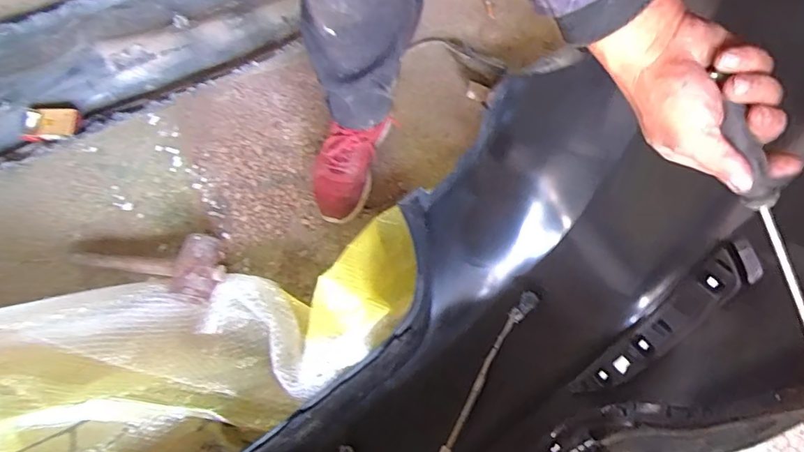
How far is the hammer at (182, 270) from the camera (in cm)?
85.7
